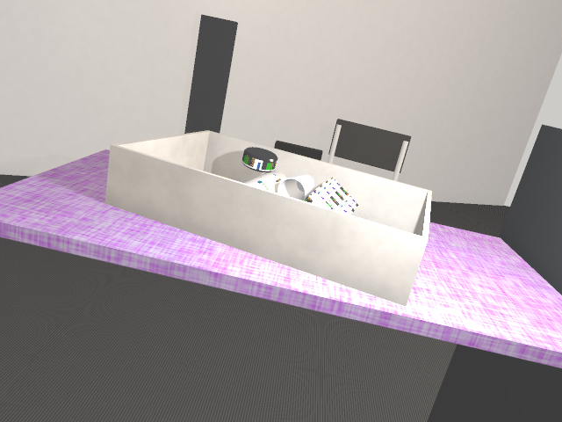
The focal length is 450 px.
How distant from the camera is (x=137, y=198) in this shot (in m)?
0.867

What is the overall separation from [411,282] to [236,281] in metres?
0.281

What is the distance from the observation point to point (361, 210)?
1132mm

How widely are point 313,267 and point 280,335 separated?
4.038 feet

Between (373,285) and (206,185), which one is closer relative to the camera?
(373,285)

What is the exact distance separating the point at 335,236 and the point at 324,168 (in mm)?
410

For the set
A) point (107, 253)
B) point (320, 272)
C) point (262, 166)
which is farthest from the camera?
point (262, 166)

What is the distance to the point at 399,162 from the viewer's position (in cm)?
250.9

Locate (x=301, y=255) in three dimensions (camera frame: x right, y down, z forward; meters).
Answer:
(0.036, 0.077, 0.784)

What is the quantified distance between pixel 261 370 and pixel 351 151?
138.3 centimetres

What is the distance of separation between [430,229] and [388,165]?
1397 millimetres

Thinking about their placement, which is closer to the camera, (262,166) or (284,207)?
(284,207)

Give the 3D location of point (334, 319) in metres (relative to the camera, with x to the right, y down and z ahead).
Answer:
(0.252, 0.514, 2.152)

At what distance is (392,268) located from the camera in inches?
29.03

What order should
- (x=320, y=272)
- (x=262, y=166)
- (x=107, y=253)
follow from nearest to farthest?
(x=107, y=253) → (x=320, y=272) → (x=262, y=166)

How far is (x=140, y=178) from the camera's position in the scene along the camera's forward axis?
0.854 metres

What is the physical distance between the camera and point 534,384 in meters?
0.967

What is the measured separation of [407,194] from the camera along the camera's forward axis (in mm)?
1087

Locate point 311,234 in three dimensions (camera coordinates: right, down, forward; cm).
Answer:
(5.1, 3.9, 76.9)

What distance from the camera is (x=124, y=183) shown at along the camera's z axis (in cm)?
86.9

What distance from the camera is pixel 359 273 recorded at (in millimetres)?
758

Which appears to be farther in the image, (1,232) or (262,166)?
(262,166)

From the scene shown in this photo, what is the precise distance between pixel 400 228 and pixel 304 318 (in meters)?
1.107
